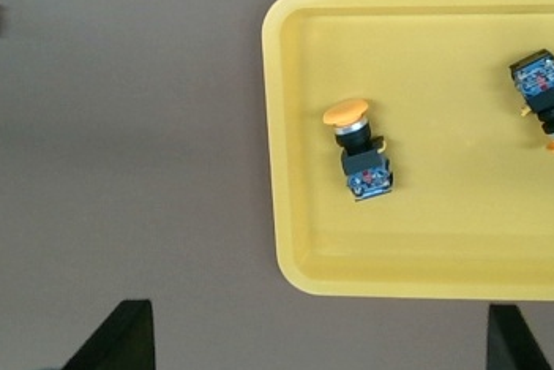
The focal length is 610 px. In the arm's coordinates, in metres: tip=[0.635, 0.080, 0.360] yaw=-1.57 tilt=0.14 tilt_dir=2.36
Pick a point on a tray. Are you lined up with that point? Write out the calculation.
Tray: pixel (475, 231)
Where the gripper would land: (392, 79)
Gap right in the image ≈ 0.072 m
Gap up in the image ≈ -0.139 m
Image right, in the arm's axes = (cos(yaw), sin(yaw)) = (cos(-1.57), sin(-1.57)) = (0.001, -1.000)
Image up, in the arm's axes = (-sin(yaw), cos(yaw)) = (1.000, 0.001)
Move = gap right · image right + gap up · image up = 0.072 · (0.001, -1.000) + (-0.139) · (1.000, 0.001) = (-0.139, -0.072) m
New position = tip + move = (0.635, 0.080) + (-0.139, -0.072) = (0.496, 0.008) m
Length of the move = √((-0.139)² + (-0.072)²) = 0.157 m
Lined up (within 0.02 m)? 0.157 ≥ 0.02, so no
